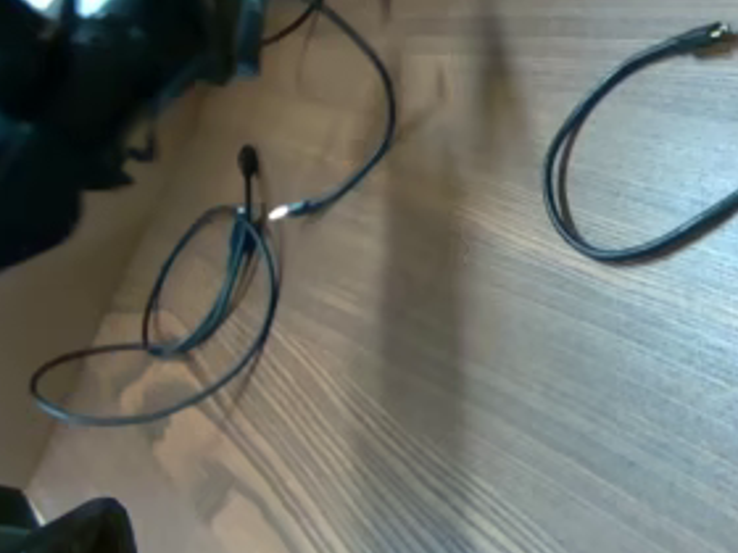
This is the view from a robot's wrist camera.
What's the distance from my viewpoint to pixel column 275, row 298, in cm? In camera coordinates, pixel column 275, row 298 has a depth of 67.2 centimetres.
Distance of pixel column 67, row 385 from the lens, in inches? Seen from the camera, pixel column 67, row 385 lies at a depth of 35.9 inches.
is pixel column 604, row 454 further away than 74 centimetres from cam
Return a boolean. False
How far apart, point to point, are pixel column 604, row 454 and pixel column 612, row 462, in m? Between pixel column 604, row 454 and pixel column 612, row 462, the distance is 0.006 metres.
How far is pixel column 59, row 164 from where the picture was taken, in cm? The camera is separated from pixel column 59, row 164 by 44.5 centimetres.
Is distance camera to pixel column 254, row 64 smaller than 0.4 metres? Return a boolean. False
